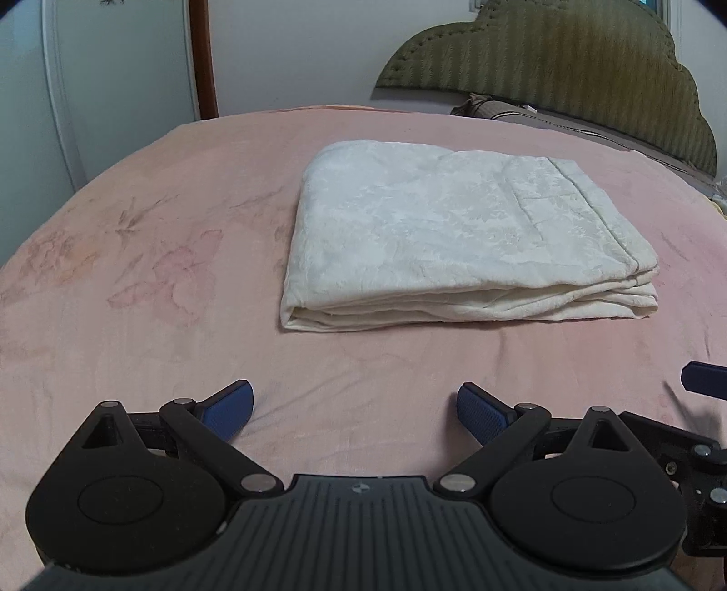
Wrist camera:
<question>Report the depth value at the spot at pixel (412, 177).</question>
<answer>Somewhere near 0.280 m.</answer>
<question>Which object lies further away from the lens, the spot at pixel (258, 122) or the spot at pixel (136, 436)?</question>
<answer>That would be the spot at pixel (258, 122).</answer>
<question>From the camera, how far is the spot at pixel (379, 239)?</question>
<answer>I'd say 0.202 m.</answer>
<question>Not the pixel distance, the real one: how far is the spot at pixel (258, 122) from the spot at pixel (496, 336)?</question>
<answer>My estimate is 0.596 m.</answer>
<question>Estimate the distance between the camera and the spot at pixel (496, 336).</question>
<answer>Its depth is about 0.190 m.</answer>
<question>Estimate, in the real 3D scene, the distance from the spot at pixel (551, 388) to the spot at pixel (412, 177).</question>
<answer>roughly 0.205 m</answer>
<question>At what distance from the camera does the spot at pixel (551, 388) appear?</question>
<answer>Depth: 0.166 m.</answer>
